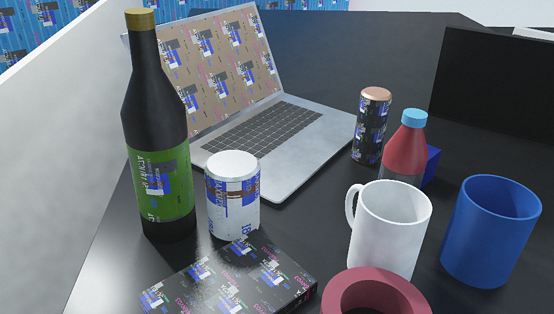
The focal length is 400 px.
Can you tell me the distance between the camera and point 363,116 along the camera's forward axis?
0.692 metres

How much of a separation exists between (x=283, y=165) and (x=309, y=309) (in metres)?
0.284

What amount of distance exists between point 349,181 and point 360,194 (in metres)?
0.214

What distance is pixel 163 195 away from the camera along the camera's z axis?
1.674 feet

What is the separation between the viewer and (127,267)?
1.698 feet

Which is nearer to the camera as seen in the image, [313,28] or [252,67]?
[252,67]

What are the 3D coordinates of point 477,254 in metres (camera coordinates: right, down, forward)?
(0.242, 0.118, 0.486)

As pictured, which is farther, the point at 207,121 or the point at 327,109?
the point at 327,109

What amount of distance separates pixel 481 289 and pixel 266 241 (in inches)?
10.99

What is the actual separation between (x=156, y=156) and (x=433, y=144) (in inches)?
22.29

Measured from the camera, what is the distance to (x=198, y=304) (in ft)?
1.486

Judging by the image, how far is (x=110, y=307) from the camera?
0.468m

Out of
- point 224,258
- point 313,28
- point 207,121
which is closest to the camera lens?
point 224,258

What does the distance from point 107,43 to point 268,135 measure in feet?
2.417

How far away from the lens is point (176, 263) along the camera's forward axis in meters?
0.526

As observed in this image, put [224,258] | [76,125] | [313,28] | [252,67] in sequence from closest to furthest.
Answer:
[224,258], [252,67], [76,125], [313,28]

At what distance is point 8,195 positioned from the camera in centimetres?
70.2

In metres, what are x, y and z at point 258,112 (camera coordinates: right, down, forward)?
(-0.041, -0.098, 0.878)

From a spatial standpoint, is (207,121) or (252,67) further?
(252,67)

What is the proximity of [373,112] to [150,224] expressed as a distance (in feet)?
1.298

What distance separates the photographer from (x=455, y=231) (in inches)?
19.85

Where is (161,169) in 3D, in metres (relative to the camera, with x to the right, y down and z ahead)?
(-0.140, 0.015, 0.489)

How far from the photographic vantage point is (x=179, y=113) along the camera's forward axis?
18.66 inches
